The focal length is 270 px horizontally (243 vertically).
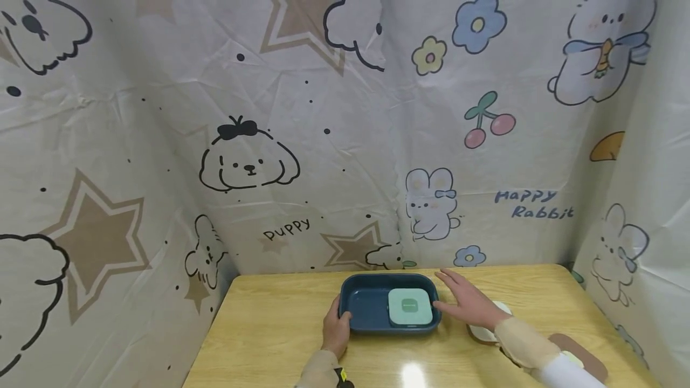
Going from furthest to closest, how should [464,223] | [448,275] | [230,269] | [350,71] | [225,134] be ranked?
[230,269] → [464,223] → [448,275] → [225,134] → [350,71]

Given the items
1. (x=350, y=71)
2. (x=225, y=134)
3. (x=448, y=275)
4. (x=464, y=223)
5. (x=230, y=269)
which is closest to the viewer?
(x=350, y=71)

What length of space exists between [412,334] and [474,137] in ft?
1.77

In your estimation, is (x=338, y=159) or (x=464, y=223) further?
(x=464, y=223)

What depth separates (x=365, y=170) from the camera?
620 millimetres

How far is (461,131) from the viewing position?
0.60 meters

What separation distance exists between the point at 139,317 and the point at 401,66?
71.8cm

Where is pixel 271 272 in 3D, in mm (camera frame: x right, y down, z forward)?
(-255, 281, 864)

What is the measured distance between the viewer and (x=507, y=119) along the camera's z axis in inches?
23.01

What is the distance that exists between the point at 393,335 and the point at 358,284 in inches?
6.33

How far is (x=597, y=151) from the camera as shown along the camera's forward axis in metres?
0.61

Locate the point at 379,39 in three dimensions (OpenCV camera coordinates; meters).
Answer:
(0.051, -0.302, 0.473)

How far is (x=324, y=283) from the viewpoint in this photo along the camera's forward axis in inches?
32.11

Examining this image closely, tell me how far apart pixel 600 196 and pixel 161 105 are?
3.424 feet

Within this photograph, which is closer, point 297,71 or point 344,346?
point 297,71

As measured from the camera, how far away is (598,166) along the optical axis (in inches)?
25.38

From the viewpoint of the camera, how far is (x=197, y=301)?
67.5 centimetres

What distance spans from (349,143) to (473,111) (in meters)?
0.28

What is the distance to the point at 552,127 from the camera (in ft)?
1.93

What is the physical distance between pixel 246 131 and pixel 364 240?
43.3cm

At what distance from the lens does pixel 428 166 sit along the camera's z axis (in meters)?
0.65

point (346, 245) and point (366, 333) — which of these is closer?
point (366, 333)

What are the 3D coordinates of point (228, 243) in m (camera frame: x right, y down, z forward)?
(-0.361, 0.160, 0.789)
